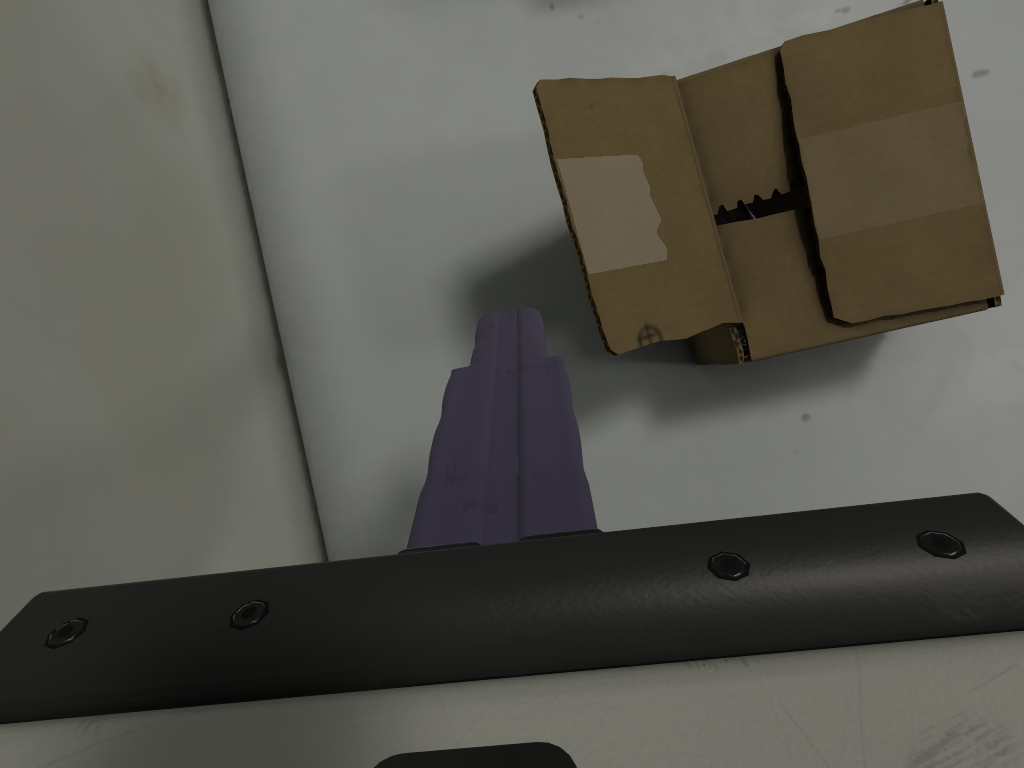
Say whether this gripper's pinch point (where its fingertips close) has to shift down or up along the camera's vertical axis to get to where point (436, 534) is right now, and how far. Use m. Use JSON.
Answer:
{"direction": "down", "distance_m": 0.040}

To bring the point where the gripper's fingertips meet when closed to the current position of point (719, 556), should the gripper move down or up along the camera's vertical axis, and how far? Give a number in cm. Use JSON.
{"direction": "down", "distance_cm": 3.5}

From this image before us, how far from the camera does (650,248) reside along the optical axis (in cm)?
24.8

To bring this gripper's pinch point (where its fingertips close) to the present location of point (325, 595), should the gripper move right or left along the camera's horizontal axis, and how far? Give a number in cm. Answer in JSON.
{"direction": "left", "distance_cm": 2.4}

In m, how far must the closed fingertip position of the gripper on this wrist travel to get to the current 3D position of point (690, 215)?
0.113

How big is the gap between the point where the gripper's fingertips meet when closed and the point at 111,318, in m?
0.159

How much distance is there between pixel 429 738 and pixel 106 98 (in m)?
0.306

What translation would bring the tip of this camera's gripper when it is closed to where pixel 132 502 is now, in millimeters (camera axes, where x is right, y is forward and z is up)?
(-143, 16, -59)

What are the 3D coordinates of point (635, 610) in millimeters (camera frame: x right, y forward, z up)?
(14, 66, -25)

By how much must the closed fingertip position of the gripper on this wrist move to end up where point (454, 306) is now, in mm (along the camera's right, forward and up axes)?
(-36, 160, 33)

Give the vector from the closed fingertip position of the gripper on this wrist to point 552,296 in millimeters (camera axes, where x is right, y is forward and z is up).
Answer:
(24, 156, 39)

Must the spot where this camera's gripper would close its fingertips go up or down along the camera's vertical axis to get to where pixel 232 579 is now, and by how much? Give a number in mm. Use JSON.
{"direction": "down", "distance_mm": 41}

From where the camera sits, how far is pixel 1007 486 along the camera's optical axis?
1.150 feet

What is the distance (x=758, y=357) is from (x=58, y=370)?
0.278m

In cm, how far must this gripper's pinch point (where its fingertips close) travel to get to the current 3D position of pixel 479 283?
16.7

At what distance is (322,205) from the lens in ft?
1.217

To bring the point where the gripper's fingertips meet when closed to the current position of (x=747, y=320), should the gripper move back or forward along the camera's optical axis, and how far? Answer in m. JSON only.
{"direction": "forward", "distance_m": 0.070}

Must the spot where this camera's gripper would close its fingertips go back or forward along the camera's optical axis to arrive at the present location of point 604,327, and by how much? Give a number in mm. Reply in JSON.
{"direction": "forward", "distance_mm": 23}

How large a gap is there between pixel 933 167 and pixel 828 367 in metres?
0.124

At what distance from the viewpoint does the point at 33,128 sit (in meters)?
0.214
